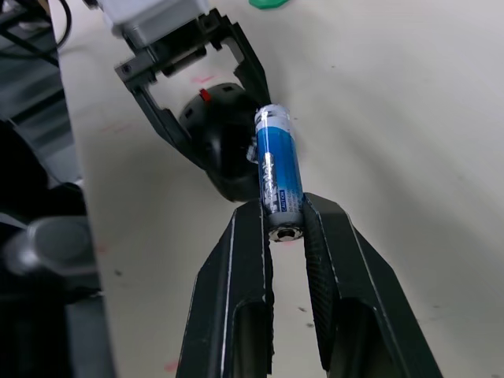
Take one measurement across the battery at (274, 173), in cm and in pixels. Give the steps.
True size ≈ 1.2 cm
Edge pixels: (260, 176), (298, 169)
Apparent size = √((298 - 260)² + (176 - 169)²) = 39 px
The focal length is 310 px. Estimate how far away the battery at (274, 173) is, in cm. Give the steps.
Distance from the camera = focal length · true size / apparent size = 310 · 1.2 / 39 = 9.5 cm
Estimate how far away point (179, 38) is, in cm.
19.7
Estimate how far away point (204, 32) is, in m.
0.20
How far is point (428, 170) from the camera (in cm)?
19.4
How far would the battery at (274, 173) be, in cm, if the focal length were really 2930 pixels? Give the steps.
Distance from the camera = focal length · true size / apparent size = 2930 · 1.2 / 39 = 90.2 cm
